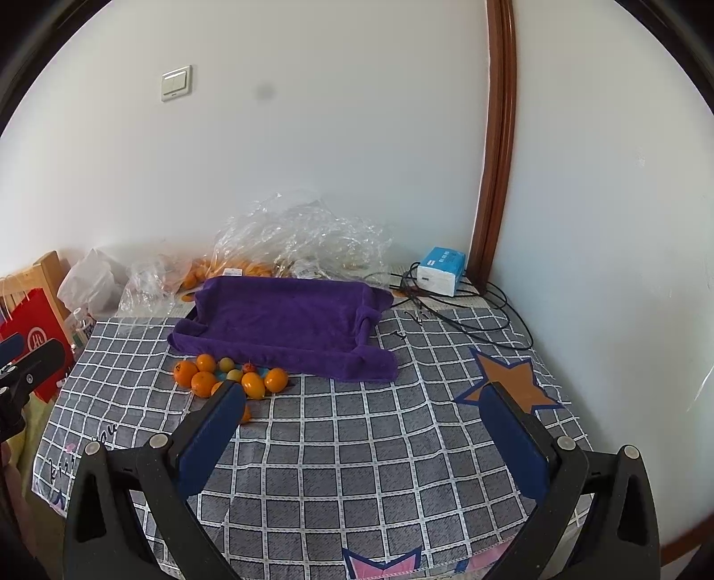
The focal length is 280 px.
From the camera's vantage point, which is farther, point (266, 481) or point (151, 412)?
point (151, 412)

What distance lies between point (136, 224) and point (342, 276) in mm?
622

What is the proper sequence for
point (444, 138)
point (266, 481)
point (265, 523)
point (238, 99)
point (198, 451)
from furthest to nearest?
point (444, 138) → point (238, 99) → point (266, 481) → point (265, 523) → point (198, 451)

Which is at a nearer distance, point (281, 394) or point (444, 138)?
point (281, 394)

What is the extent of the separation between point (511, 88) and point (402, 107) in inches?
11.29

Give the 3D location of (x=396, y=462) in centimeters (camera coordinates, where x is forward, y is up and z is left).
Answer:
(27.8, -18.3, -4.0)

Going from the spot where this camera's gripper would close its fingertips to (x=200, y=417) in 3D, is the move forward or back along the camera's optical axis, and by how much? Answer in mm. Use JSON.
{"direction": "back", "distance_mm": 54}

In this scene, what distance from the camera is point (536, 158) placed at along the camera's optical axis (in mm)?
452

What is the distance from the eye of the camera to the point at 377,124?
0.539 meters

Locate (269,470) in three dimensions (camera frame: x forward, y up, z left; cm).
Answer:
(26.1, -18.9, 10.5)

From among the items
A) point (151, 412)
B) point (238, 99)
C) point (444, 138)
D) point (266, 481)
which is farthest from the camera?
point (444, 138)

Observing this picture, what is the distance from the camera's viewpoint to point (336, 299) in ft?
1.785

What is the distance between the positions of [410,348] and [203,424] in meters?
0.385

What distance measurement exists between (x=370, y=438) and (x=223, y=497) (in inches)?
7.68

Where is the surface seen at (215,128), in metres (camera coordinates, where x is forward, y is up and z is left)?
(0.486, 0.415, 0.347)

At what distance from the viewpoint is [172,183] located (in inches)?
21.06

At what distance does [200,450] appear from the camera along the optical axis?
0.066 meters

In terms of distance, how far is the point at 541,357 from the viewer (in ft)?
1.624

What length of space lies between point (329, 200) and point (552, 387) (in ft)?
2.021

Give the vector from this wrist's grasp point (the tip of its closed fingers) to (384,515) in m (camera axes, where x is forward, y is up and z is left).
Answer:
(0.100, -0.189, -0.023)

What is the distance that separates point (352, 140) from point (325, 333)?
438mm

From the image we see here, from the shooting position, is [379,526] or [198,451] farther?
[379,526]

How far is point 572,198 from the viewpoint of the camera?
372mm

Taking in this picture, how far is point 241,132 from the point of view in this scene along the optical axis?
505mm

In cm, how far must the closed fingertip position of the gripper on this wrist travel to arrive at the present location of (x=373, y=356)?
26.1

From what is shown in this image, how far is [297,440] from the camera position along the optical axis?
303 millimetres

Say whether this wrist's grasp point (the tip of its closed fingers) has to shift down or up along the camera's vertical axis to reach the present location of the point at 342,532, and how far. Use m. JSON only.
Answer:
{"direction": "down", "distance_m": 0.200}
